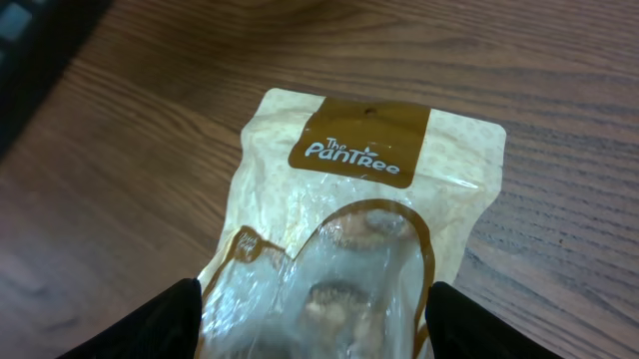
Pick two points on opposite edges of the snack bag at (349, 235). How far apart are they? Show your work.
Physical size: about 13.7 cm
Edges: (226, 222), (463, 248)
Apparent size = sqrt((463 - 226)^2 + (248 - 222)^2) = 238 px
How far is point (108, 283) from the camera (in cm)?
22.1
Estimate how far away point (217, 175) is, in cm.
22.5
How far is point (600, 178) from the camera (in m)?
0.168
